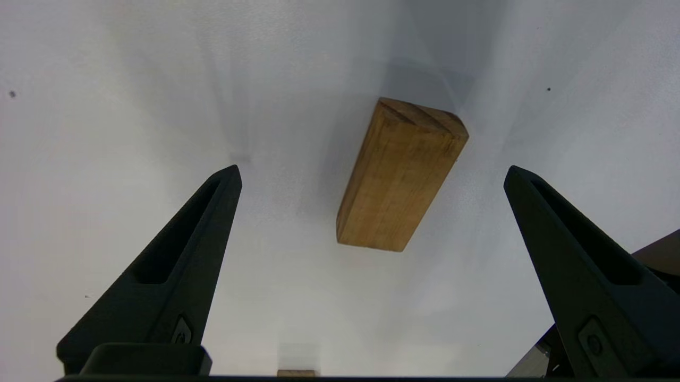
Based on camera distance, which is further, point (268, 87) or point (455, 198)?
point (455, 198)

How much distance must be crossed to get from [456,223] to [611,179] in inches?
4.23

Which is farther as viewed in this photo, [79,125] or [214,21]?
[79,125]

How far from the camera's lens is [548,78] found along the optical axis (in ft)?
0.617

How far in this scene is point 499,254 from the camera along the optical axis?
0.937 feet

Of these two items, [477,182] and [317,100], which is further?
[477,182]

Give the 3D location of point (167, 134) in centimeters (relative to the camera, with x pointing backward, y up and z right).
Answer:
(-20.6, 3.5, -10.5)

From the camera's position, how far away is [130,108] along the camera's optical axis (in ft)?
0.637

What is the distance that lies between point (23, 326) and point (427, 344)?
1.377 feet

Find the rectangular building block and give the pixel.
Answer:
(401, 175)

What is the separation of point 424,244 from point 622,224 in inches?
5.97

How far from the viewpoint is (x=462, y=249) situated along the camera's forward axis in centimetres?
28.2

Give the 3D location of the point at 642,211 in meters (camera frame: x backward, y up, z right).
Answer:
(-0.253, -0.014, 0.224)

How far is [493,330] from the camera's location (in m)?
0.369

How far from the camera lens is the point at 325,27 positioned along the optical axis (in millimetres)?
169

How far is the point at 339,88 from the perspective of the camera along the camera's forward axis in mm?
189

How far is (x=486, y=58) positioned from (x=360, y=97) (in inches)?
2.72

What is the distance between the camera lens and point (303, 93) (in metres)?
0.191
